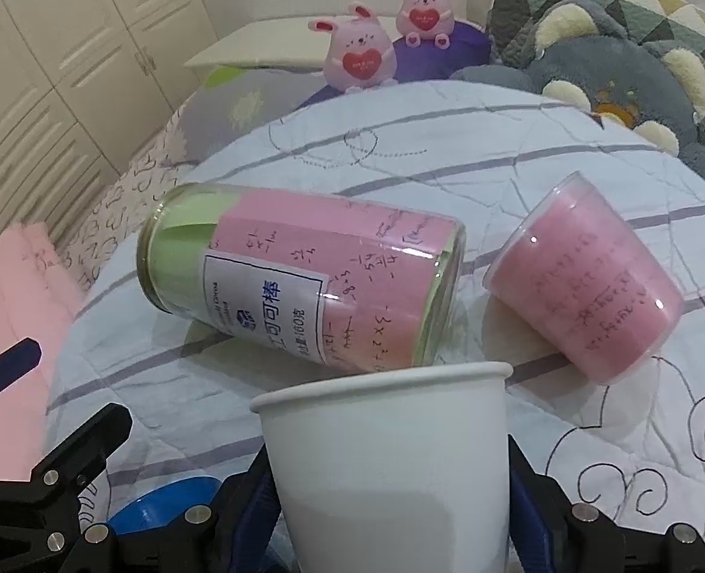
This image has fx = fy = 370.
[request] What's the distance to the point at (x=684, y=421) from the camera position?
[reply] Its depth is about 11.3 cm.
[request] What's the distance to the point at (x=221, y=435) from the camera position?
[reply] Its depth is about 15.6 cm.
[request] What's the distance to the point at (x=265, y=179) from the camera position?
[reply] Its depth is about 24.1 cm.
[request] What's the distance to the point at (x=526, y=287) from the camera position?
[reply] Its depth is about 12.8 cm.
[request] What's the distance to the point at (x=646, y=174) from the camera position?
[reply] Its depth is about 19.2 cm.
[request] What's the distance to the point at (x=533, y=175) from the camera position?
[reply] Its depth is about 20.3 cm.
